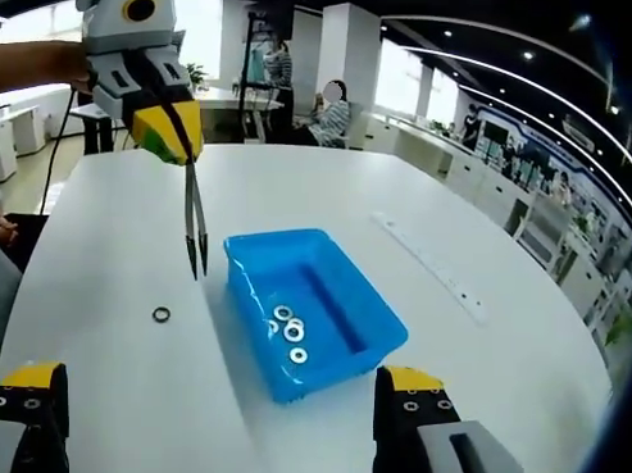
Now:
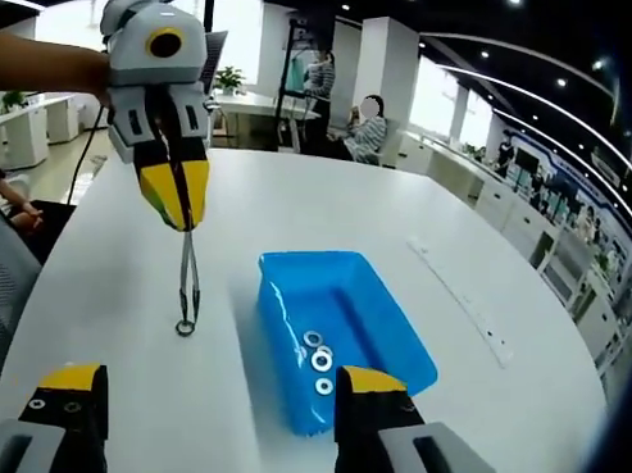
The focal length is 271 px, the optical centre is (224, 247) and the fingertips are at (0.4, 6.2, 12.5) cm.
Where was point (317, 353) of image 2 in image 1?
[288, 325]
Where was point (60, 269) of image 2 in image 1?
[40, 276]
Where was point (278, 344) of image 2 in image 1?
[250, 320]
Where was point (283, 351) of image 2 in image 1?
[255, 327]
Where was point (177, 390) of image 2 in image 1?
[159, 372]
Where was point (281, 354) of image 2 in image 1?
[253, 329]
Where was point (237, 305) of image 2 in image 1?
[209, 289]
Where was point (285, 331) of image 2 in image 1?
[255, 308]
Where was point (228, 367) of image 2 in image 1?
[205, 346]
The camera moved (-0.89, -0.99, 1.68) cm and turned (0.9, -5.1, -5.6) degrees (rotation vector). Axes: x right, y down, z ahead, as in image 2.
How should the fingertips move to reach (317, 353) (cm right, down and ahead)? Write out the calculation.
In image 1: (288, 325)
Lens distortion: too large to triangulate
Depth ≈ 22.1 cm
Right of the camera ≈ 8.3 cm
Down from the camera ≈ 9.5 cm
From the fingertips = (right, down, depth) − fingertips = (8.3, 9.5, 22.1) − (0.4, 6.2, 12.5) = (7.9, 3.3, 9.6) cm
Would the fingertips close on that exact spot? no
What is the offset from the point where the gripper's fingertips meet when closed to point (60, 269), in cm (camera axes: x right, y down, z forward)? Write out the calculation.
In image 1: (40, 276)
Lens distortion: too large to triangulate
Depth ≈ 28.5 cm
Right of the camera ≈ -19.9 cm
Down from the camera ≈ 2.7 cm
From the fingertips = (right, down, depth) − fingertips = (-19.9, 2.7, 28.5) − (0.4, 6.2, 12.5) = (-20.3, -3.5, 16.0) cm
Would the fingertips close on that exact spot? no
